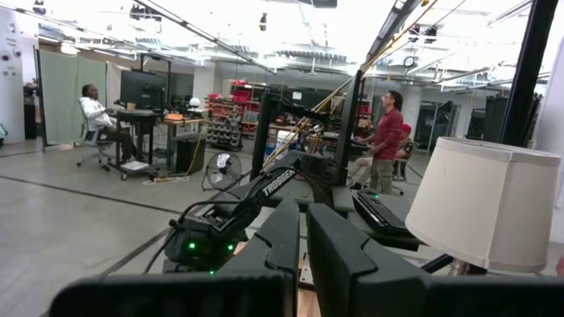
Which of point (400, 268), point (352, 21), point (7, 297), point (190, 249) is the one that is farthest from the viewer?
point (352, 21)

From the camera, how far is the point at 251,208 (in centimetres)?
55.2

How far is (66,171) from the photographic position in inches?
136.60

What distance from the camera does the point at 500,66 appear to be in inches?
163.56

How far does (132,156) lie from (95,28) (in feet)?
8.10

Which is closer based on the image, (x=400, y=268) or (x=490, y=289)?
(x=490, y=289)

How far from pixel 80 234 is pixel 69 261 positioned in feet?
1.18

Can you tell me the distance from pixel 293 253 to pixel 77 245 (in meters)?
2.60

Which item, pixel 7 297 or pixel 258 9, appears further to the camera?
pixel 258 9

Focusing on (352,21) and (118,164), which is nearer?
(118,164)

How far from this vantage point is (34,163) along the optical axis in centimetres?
363.7

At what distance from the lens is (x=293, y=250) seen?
0.07 m

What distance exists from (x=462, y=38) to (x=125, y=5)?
490.7cm

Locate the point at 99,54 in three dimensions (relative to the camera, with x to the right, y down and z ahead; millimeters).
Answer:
(-2974, -1698, 4840)

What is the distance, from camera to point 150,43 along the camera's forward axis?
4.80 meters

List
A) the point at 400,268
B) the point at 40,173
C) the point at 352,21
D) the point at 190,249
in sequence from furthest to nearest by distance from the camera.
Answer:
the point at 352,21, the point at 40,173, the point at 190,249, the point at 400,268

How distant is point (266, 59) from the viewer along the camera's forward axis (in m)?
4.68

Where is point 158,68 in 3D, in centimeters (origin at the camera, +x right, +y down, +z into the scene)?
(-202.0, -147.1, 487.6)

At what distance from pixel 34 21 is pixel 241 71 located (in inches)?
124.19

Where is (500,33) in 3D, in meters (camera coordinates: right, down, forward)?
(2.953, -1.697, 4.072)

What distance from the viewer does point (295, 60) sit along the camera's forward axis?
15.098 ft

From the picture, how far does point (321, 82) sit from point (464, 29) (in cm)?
206.8

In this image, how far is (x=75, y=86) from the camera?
11.980 feet
